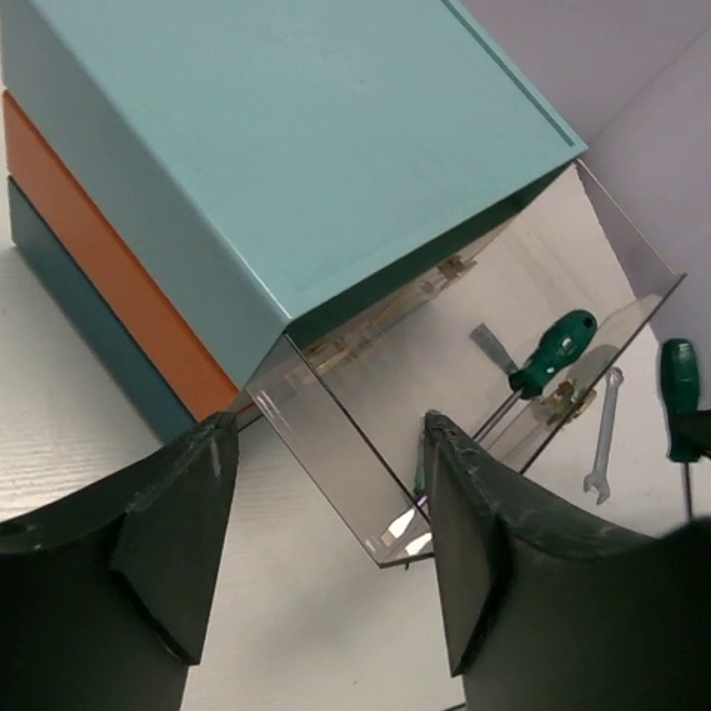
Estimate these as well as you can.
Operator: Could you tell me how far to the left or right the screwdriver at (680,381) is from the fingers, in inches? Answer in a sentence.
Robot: The off-center distance of the screwdriver at (680,381) from the gripper centerline is 10.2in to the right.
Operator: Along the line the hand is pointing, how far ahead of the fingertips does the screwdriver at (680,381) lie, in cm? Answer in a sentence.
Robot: Projected onto the approach axis, the distance from the fingertips to the screwdriver at (680,381) comes to 18.8cm.
